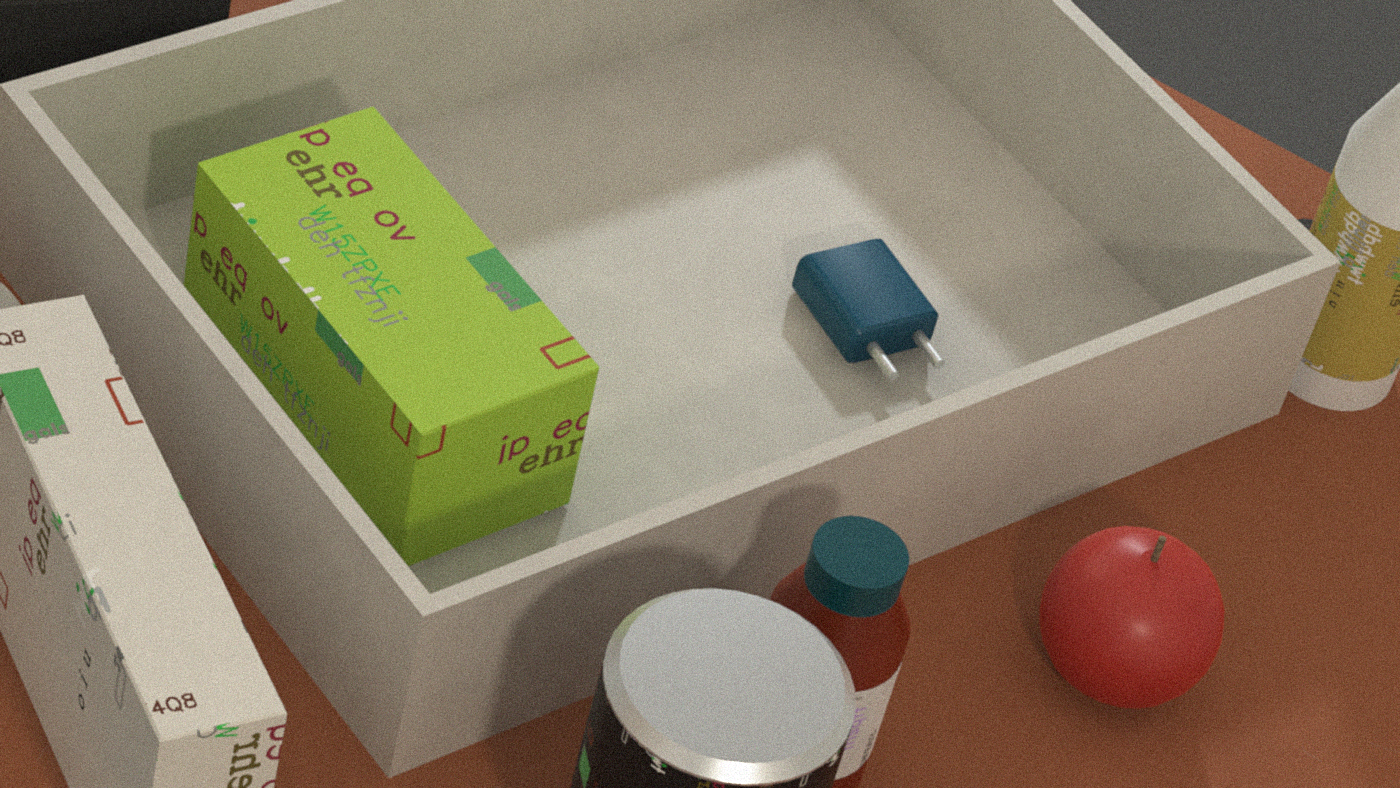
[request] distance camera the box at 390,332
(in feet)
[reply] 4.3 ft
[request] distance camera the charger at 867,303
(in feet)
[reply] 4.7 ft
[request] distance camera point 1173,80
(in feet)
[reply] 9.8 ft
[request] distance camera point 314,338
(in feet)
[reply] 4.3 ft
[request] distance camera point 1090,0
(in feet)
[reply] 10.0 ft
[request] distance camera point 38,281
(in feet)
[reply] 4.5 ft
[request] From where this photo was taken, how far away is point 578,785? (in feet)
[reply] 3.9 ft
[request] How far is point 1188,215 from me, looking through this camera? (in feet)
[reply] 4.8 ft
